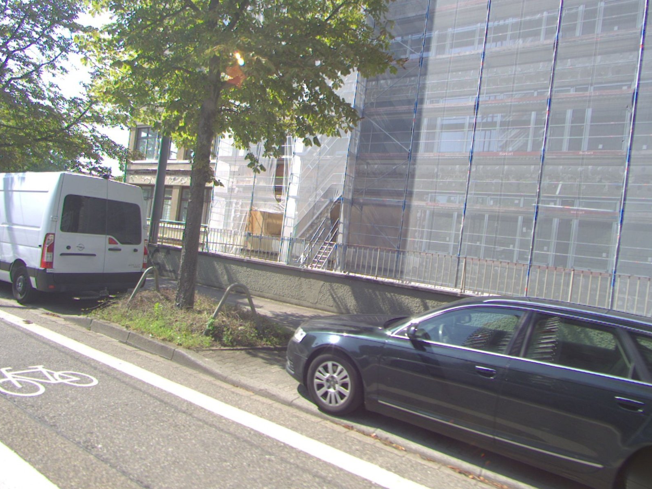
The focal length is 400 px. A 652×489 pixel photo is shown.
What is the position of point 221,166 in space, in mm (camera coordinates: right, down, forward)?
(-5911, -4299, 23371)

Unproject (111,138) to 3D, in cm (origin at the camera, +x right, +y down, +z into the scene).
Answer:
(-738, -349, 1430)

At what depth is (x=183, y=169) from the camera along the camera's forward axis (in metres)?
27.5

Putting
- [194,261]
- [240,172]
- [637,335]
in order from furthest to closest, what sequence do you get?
1. [240,172]
2. [194,261]
3. [637,335]

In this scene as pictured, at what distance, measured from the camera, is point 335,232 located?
20854 mm

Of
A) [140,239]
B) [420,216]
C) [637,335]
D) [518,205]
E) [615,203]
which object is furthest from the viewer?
[420,216]

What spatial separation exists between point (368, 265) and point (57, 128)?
12.0 meters

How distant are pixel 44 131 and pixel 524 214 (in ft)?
54.0

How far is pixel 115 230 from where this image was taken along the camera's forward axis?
827 cm

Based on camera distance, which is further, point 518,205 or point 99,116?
point 518,205

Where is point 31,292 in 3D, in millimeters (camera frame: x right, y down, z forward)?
(-5422, 857, 7663)

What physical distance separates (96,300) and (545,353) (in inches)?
319

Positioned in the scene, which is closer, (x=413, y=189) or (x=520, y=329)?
(x=520, y=329)

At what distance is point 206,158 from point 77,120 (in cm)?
879

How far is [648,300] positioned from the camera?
13.5 metres

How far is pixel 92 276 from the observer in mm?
7939

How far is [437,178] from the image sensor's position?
18.0m

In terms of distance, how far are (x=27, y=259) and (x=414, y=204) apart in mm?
13126

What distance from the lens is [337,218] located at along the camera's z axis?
20925 mm

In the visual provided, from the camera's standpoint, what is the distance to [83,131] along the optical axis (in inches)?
560

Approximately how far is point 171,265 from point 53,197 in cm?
594

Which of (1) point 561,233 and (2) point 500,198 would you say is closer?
(1) point 561,233

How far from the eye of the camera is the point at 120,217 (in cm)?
839
